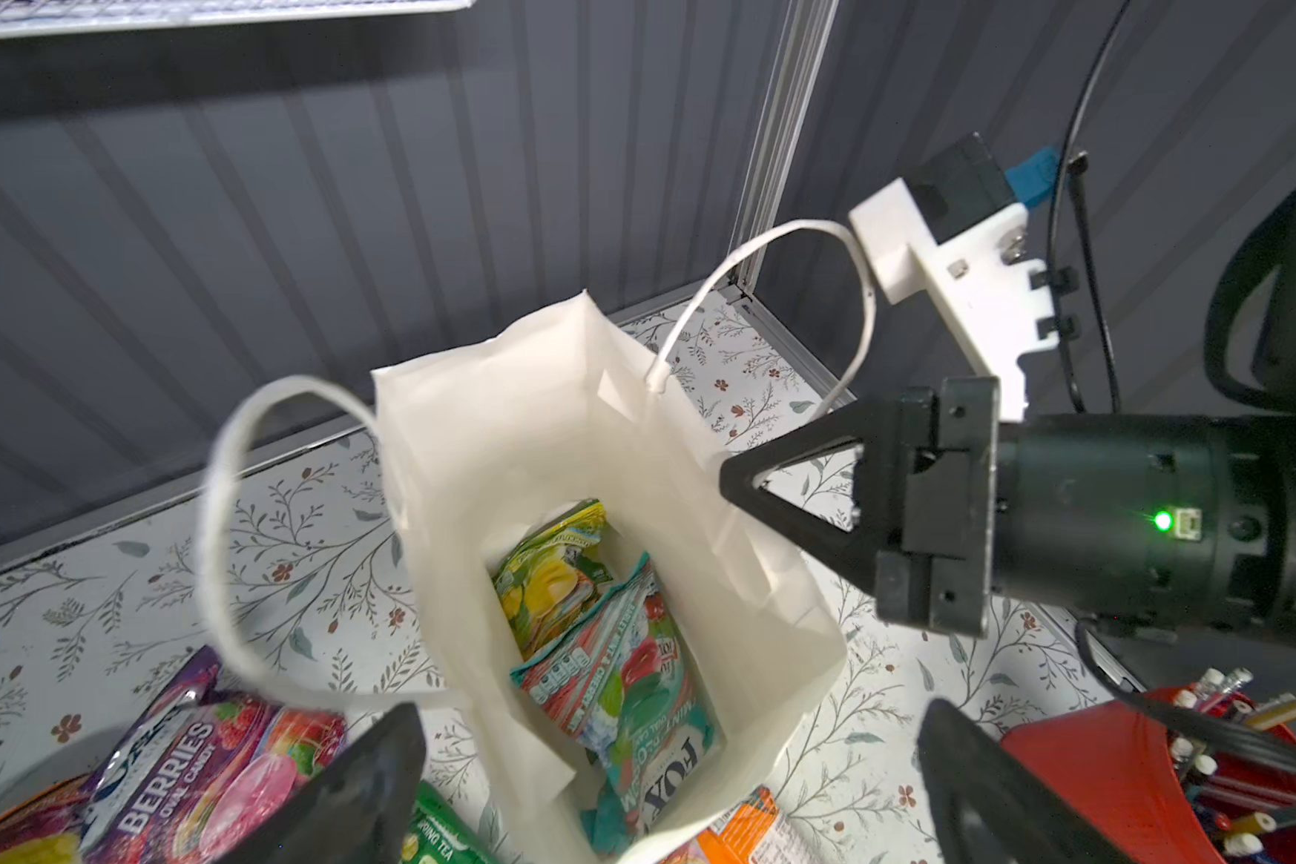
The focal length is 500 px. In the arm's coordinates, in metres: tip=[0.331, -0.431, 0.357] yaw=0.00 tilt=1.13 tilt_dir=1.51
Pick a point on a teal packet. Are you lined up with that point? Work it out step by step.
Teal packet: at (636, 693)
Spot straight below the gripper: (611, 820)
Error right in the image ≈ 0.013 m
Error up in the image ≈ 0.063 m
Image right, in the arm's axes = (cos(yaw), sin(yaw)) = (cos(0.00), sin(0.00)) = (1.000, 0.000)
Image up, in the arm's axes = (-sin(yaw), cos(yaw)) = (0.000, 1.000)
Move = error right × image right + error up × image up = 0.013 × (1.000, 0.000) + 0.063 × (0.000, 1.000) = (0.013, 0.063) m
New position = tip + move = (0.331, -0.431) + (0.013, 0.063) = (0.344, -0.368) m
Distance to move = √(0.013² + 0.063²) = 0.064 m
Lined up (within 0.02 m)? 0.064 ≥ 0.02, so no
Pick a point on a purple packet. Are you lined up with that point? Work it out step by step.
Purple packet: at (187, 764)
Spot straight below the gripper: (611, 820)
Error right in the image ≈ -0.252 m
Error up in the image ≈ 0.027 m
Image right, in the arm's axes = (cos(yaw), sin(yaw)) = (cos(0.00), sin(0.00)) = (1.000, 0.000)
Image up, in the arm's axes = (-sin(yaw), cos(yaw)) = (0.000, 1.000)
Move = error right × image right + error up × image up = -0.252 × (1.000, 0.000) + 0.027 × (0.000, 1.000) = (-0.252, 0.027) m
New position = tip + move = (0.331, -0.431) + (-0.252, 0.027) = (0.079, -0.404) m
Distance to move = √((-0.252)² + 0.027²) = 0.253 m
Lined up (within 0.02 m)? 0.253 ≥ 0.02, so no
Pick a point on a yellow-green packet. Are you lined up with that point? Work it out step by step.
Yellow-green packet: at (551, 578)
Spot straight below the gripper: (611, 820)
Error right in the image ≈ -0.055 m
Error up in the image ≈ 0.147 m
Image right, in the arm's axes = (cos(yaw), sin(yaw)) = (cos(0.00), sin(0.00)) = (1.000, 0.000)
Image up, in the arm's axes = (-sin(yaw), cos(yaw)) = (0.000, 1.000)
Move = error right × image right + error up × image up = -0.055 × (1.000, 0.000) + 0.147 × (0.000, 1.000) = (-0.055, 0.147) m
New position = tip + move = (0.331, -0.431) + (-0.055, 0.147) = (0.276, -0.284) m
Distance to move = √((-0.055)² + 0.147²) = 0.157 m
Lined up (within 0.02 m)? 0.157 ≥ 0.02, so no
